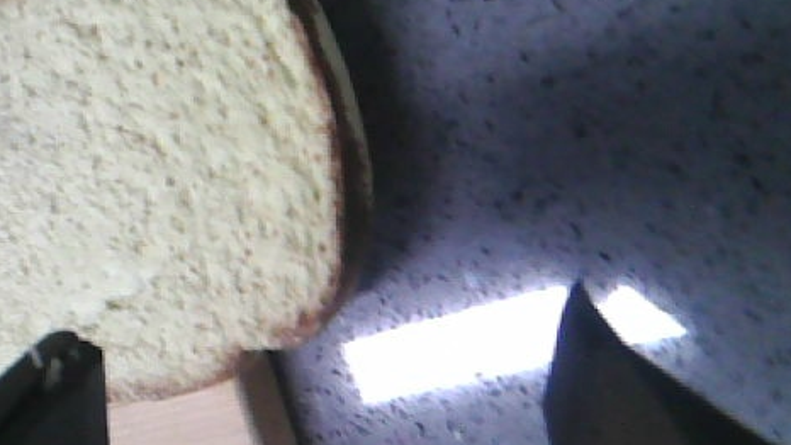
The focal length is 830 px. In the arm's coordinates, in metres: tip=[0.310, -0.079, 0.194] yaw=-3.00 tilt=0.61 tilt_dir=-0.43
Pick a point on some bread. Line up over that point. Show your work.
Bread: at (126, 143)
Where the gripper would land: (519, 278)
Error right in the image: about -0.085 m
Error up in the image: about 0.032 m
Image right, in the arm's axes = (cos(yaw), sin(yaw)) = (cos(-3.00), sin(-3.00)) = (-0.990, -0.141)
Image up, in the arm's axes = (-sin(yaw), cos(yaw)) = (0.141, -0.990)
Move = error right * image right + error up * image up = -0.085 * (-0.990, -0.141) + 0.032 * (0.141, -0.990) = (0.089, -0.020) m
Goal = tip + move = (0.310, -0.079) + (0.089, -0.020) = (0.399, -0.099) m
Length of the move = sqrt(0.089^2 + (-0.020)^2) = 0.091 m
Lined up to begin with (within 0.02 m)? 0.091 >= 0.02, so no
